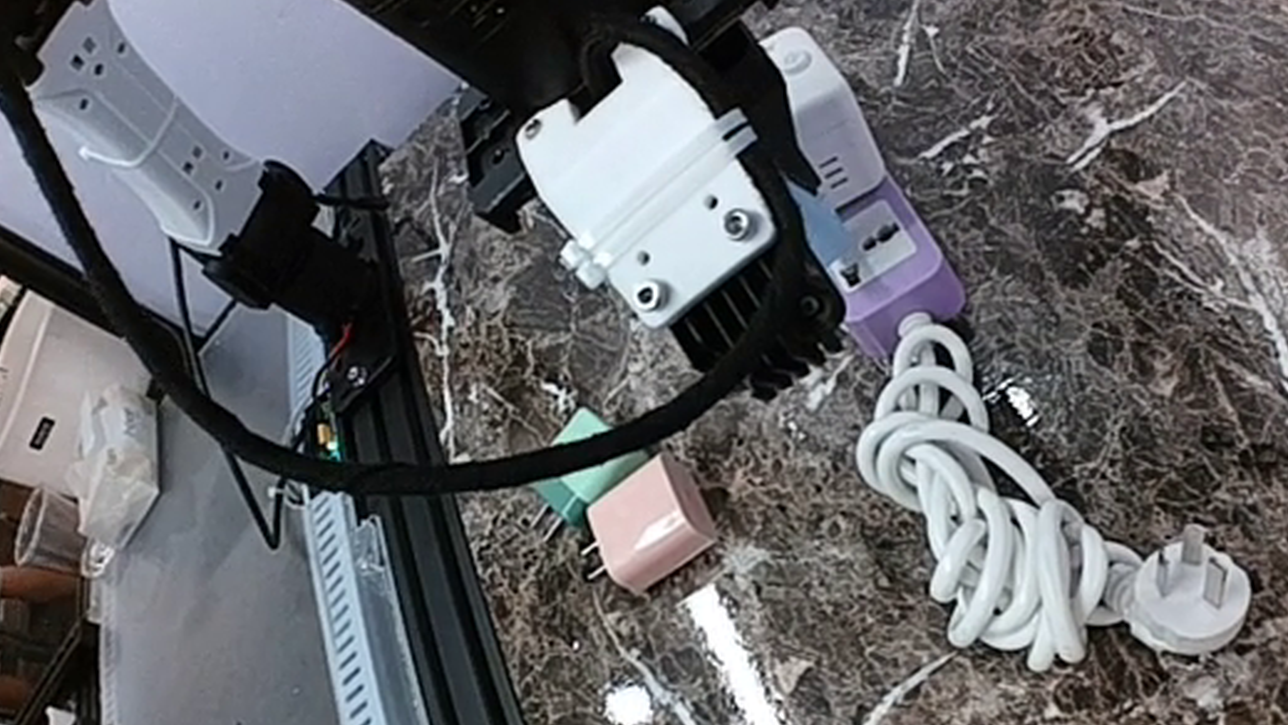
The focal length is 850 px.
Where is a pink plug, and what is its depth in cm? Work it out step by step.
Position in the image: (651, 525)
Edge pixels: (600, 560), (697, 491)
Size in the image = √((697 - 600)² + (560 - 491)²) = 119 px
Real size ≈ 4.9 cm
Distance = focal length · real size / size in the image = 850 · 4.9 / 119 = 35.0 cm
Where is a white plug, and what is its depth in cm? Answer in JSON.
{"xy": [1189, 589], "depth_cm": 21.5}
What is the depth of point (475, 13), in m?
0.176
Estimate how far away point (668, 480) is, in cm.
34.5
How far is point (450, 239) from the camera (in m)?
0.560
